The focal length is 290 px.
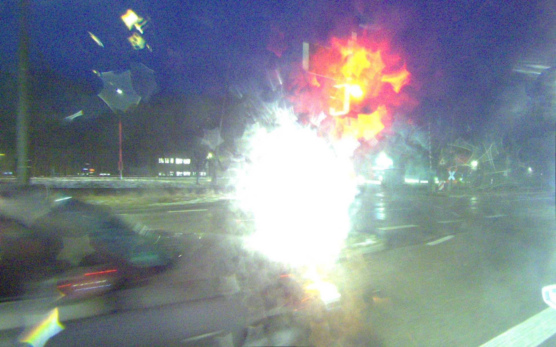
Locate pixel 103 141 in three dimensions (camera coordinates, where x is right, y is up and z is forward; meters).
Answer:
(-29.68, 5.55, 47.95)

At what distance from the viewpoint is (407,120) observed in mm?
25023

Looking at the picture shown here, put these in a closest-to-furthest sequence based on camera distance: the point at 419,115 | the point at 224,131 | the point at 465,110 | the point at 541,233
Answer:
the point at 541,233 < the point at 465,110 < the point at 419,115 < the point at 224,131

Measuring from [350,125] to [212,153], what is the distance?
23.3m

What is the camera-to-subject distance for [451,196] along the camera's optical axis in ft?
77.0

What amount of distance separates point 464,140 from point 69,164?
163ft

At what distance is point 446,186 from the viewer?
23608mm

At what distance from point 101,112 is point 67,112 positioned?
6.08 meters

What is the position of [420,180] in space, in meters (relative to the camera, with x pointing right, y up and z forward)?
(12.03, -0.43, 24.51)

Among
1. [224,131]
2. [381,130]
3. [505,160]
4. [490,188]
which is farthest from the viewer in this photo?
[505,160]

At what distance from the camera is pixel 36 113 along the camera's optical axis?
119 ft

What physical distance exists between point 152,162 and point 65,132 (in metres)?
12.3

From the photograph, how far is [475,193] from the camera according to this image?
22652 millimetres

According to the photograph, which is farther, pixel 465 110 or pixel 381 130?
pixel 465 110

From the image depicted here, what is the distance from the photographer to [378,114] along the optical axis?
230 inches

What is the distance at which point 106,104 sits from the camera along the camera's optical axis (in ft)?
155

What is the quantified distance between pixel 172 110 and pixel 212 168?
3078 centimetres

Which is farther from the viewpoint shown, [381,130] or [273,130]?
[273,130]

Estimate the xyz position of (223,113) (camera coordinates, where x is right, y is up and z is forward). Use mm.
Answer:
(-5592, 5859, 28013)

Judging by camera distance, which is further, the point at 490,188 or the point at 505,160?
the point at 505,160

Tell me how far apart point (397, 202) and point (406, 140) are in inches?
470

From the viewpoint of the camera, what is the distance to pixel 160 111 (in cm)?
4544

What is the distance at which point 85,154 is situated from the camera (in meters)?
43.3
